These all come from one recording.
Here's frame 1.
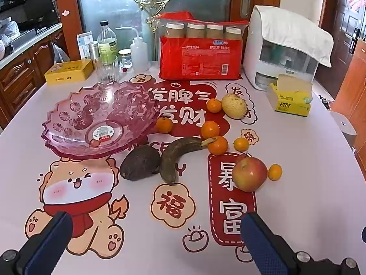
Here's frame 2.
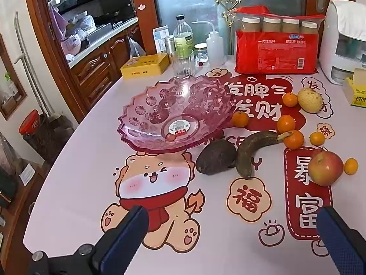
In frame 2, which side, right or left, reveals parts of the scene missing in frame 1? left
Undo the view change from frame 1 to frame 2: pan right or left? right
